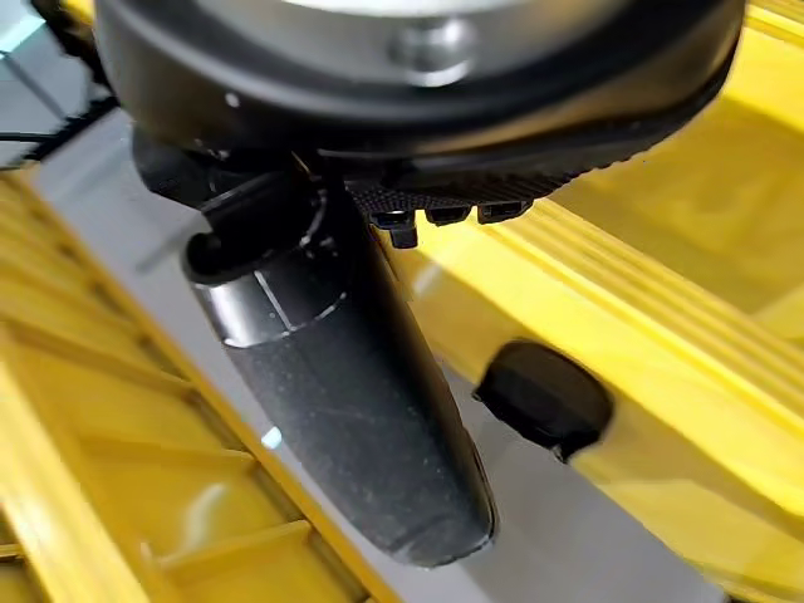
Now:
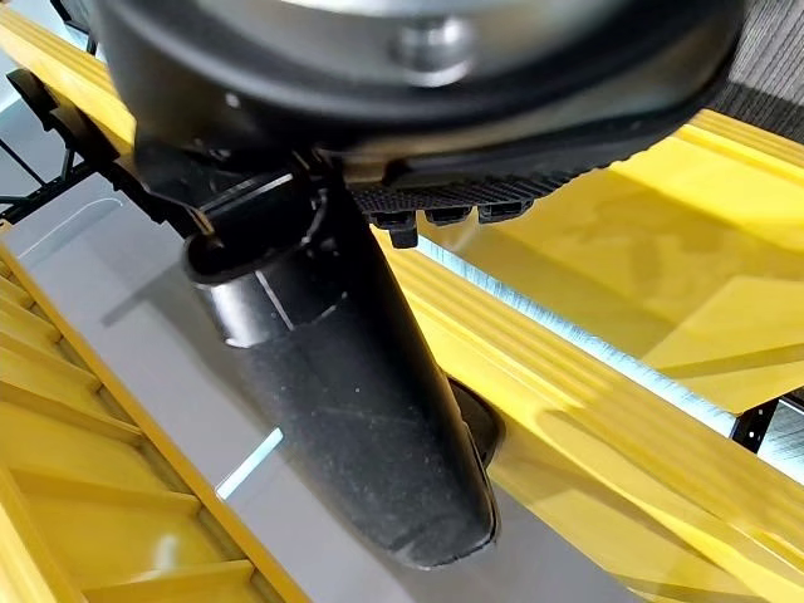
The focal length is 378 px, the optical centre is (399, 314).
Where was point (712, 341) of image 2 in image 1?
out of view
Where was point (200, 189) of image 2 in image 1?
on the gripper
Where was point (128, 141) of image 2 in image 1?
hidden
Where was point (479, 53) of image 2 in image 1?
on the gripper
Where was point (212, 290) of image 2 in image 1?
on the gripper
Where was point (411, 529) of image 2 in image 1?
on the gripper
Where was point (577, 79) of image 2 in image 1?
on the gripper
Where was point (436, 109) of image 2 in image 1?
on the gripper
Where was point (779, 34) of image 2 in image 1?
out of view
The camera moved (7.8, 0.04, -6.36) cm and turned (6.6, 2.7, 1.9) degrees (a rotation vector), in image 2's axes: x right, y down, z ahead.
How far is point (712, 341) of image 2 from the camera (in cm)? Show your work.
Same point in image 1: out of view, so can't triangulate
Depth: about 64.8 cm
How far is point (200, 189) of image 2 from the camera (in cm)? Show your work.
Same point in image 1: it moves with the camera, so can't triangulate
Depth: about 5.5 cm
